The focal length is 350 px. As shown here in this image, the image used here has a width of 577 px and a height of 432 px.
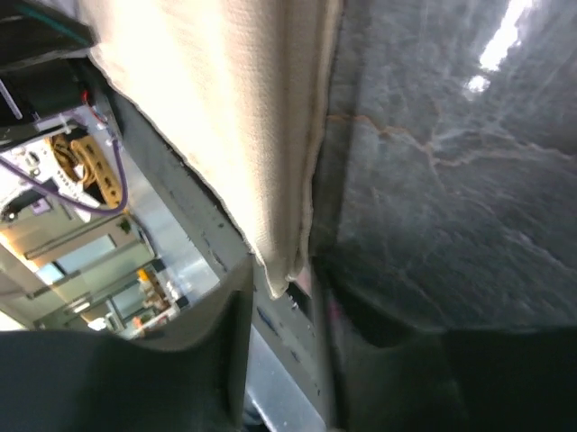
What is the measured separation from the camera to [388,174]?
0.091m

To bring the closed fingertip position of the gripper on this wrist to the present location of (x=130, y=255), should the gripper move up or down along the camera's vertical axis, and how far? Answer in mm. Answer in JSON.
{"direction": "down", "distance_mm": 503}

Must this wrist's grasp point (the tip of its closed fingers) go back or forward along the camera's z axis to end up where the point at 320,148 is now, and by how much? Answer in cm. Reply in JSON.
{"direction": "back", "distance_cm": 4.0}

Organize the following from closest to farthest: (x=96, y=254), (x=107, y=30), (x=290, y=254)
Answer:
(x=290, y=254) → (x=107, y=30) → (x=96, y=254)

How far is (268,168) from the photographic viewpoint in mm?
110

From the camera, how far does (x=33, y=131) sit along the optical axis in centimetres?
37.0

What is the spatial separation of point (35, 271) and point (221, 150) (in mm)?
5114

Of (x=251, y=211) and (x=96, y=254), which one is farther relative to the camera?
(x=96, y=254)

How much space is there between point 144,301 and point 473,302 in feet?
15.990

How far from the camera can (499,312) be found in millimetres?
83

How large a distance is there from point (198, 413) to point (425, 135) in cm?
7.8

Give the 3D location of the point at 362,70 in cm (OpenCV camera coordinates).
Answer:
(1.8, -3.4, 8.1)

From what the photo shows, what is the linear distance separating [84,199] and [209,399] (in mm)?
906

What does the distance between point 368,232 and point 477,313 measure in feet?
0.122

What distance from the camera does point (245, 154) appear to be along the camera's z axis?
0.113 meters

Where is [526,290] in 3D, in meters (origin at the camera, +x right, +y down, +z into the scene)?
(0.051, 0.016, 0.074)

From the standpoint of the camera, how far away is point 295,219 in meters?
0.126

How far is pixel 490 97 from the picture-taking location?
0.200ft

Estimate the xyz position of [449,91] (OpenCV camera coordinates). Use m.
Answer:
(0.031, -0.024, 0.067)

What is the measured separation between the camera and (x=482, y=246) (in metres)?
0.078

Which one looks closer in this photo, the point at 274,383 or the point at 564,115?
the point at 564,115

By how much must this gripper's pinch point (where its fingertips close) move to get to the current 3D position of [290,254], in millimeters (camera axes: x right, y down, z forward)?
(3, -6, -14)

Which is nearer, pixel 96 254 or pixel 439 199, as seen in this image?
pixel 439 199

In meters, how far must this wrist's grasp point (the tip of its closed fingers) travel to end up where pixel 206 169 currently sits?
0.074

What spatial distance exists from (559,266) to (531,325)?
19 mm

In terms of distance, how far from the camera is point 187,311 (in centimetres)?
9.4

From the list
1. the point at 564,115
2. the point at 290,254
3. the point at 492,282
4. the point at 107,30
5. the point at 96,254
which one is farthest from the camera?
the point at 96,254
